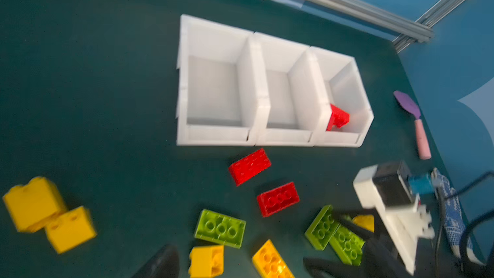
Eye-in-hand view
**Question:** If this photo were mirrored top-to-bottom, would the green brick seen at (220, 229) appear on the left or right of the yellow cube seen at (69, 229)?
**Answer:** right

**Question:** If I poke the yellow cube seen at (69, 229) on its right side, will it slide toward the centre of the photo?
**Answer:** no

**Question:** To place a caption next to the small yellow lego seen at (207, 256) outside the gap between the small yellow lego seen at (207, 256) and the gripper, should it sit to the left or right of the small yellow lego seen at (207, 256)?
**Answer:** left

